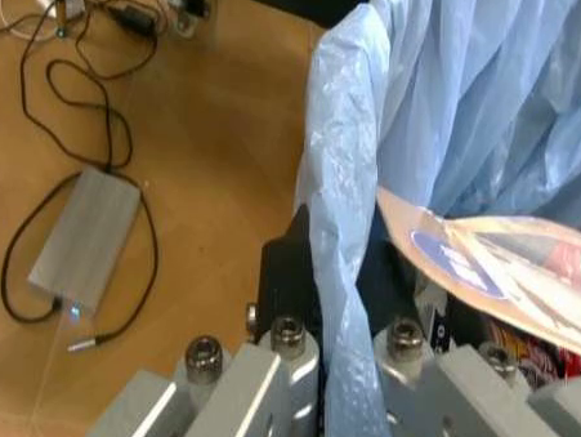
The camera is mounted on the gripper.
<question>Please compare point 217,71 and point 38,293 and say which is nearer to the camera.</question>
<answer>point 38,293</answer>
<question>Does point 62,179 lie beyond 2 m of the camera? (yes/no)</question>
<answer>no</answer>
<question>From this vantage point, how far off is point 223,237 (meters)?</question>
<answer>1.05</answer>
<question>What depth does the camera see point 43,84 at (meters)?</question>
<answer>1.07</answer>
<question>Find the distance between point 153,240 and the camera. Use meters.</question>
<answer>0.99</answer>
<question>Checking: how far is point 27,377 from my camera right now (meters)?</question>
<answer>0.78</answer>
